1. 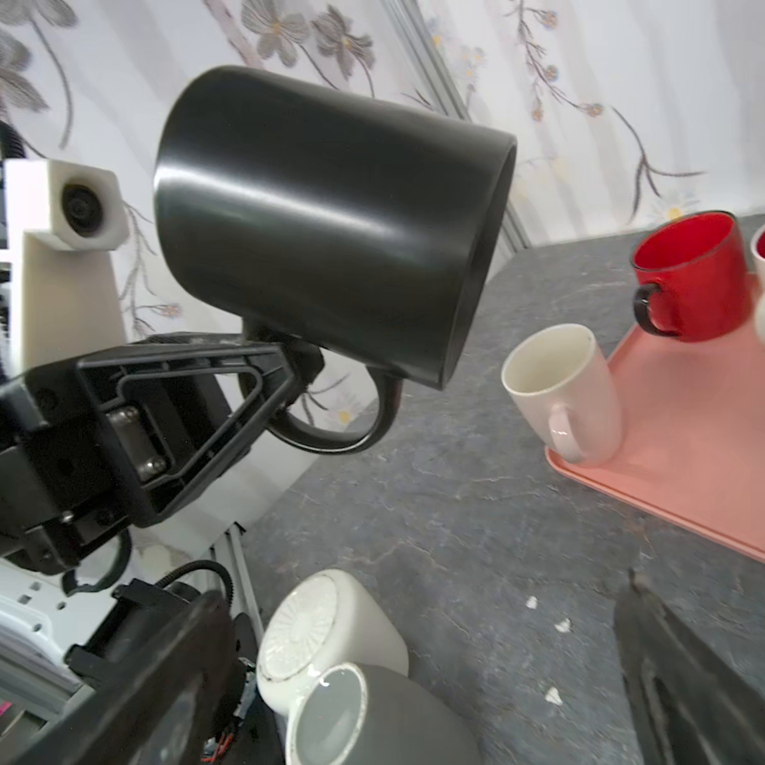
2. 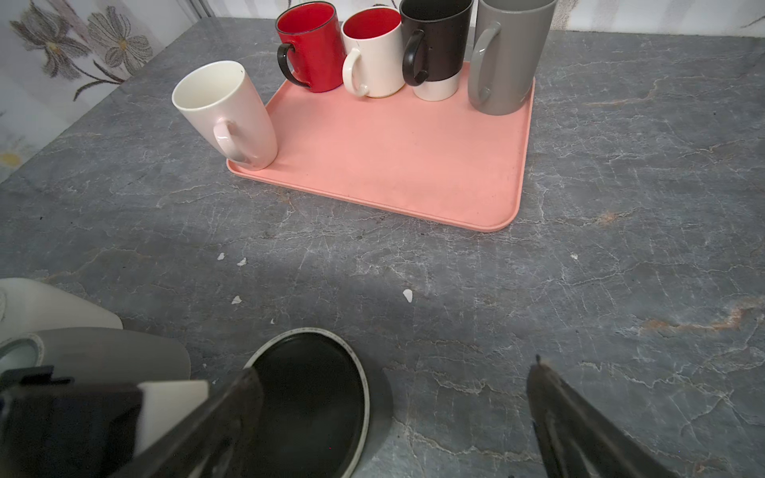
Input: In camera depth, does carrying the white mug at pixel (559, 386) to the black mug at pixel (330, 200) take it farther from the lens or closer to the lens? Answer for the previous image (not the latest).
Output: closer
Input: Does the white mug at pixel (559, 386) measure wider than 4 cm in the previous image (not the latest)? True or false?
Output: True.
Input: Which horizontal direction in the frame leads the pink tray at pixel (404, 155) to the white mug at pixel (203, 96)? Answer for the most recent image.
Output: left
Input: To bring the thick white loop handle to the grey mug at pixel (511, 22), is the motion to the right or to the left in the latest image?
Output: right
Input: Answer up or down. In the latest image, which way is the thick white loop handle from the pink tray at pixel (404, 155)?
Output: up
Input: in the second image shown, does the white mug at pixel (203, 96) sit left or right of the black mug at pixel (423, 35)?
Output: left
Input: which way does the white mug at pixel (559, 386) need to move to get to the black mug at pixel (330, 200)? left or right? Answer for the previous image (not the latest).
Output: left
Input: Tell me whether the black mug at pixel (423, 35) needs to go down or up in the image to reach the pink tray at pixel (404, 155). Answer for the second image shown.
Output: down
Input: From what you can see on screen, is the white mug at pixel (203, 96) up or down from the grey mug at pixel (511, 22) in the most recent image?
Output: down
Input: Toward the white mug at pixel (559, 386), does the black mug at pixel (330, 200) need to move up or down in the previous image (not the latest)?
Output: down
